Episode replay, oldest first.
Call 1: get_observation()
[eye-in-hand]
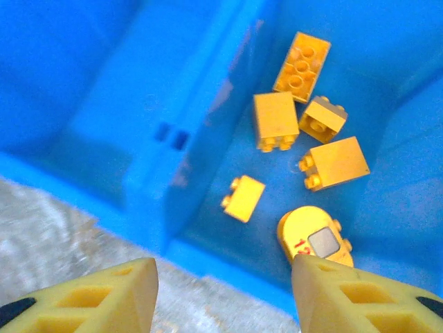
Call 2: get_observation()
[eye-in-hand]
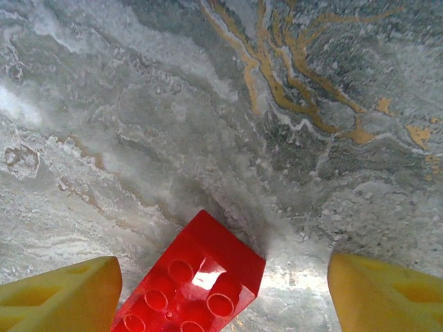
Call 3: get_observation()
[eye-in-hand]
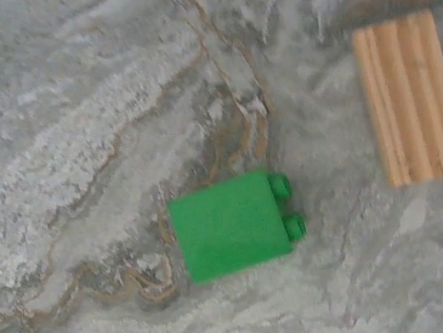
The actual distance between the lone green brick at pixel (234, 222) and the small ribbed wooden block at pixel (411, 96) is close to 7.9 centimeters.
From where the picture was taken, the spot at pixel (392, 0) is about 18.9 centimeters away.
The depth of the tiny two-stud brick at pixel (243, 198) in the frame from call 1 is 20.6 centimeters.
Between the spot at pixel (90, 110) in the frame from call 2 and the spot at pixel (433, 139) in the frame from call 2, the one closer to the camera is the spot at pixel (433, 139) in the frame from call 2.
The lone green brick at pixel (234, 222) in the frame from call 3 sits 16.6 centimeters from the camera.
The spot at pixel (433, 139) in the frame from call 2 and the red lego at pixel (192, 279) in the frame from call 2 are 8.6 centimeters apart.
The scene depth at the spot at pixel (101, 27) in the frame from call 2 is 9.8 centimeters.
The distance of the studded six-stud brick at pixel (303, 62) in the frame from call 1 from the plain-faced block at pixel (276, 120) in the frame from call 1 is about 6.6 centimeters.
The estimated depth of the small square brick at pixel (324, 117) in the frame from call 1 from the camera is 21.9 centimeters.
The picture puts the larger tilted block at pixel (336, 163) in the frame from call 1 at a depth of 21.0 centimeters.
